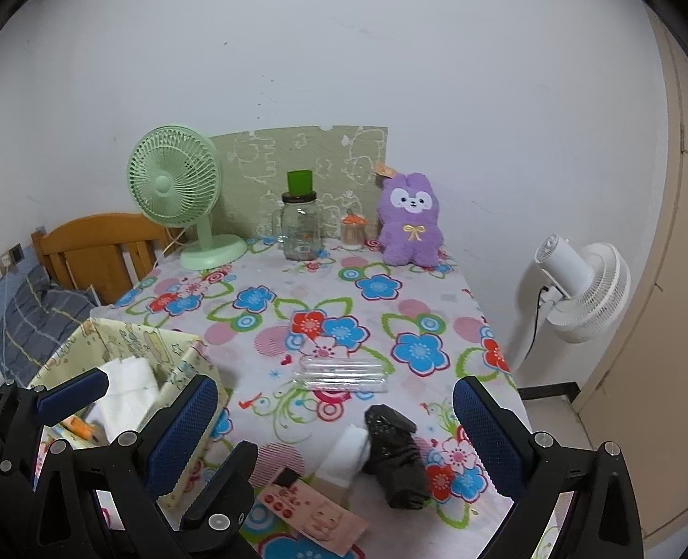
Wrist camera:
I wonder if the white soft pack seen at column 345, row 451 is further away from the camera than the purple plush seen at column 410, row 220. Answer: no
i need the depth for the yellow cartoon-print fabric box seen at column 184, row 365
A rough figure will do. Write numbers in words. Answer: twenty-one centimetres
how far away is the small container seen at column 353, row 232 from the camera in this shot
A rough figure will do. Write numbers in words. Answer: sixty-three centimetres
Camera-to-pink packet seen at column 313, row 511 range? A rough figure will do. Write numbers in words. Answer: seventeen centimetres
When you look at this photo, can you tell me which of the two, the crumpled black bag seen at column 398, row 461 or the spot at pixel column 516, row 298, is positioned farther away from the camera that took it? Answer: the spot at pixel column 516, row 298
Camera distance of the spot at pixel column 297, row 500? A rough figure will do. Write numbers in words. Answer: eighteen centimetres
